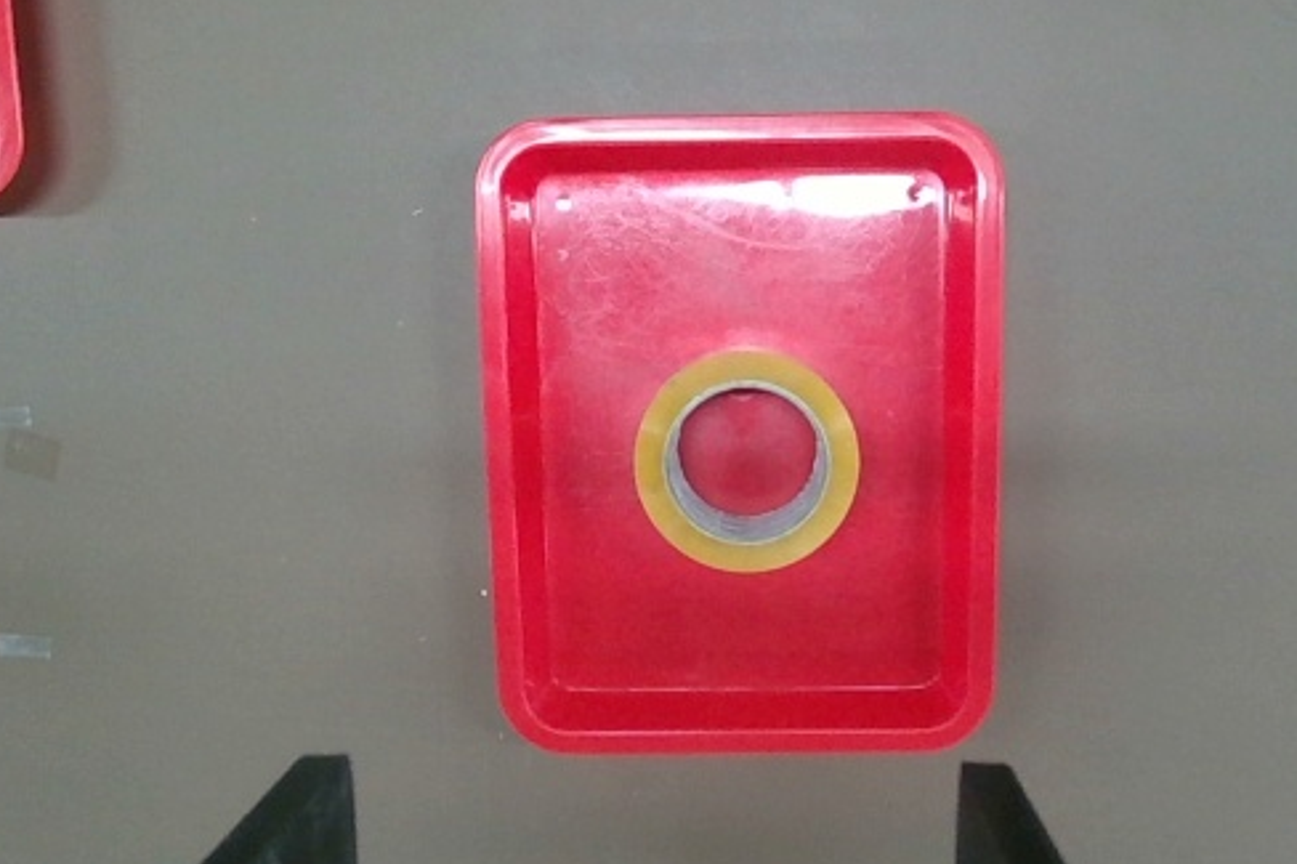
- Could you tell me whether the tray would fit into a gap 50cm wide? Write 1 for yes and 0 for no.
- 1
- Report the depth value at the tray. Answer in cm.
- 57.6cm
